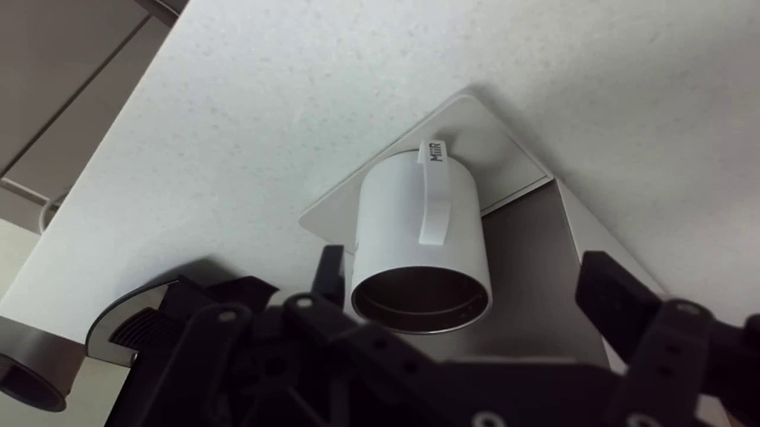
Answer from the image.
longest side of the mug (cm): 12.3
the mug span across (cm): 7.8
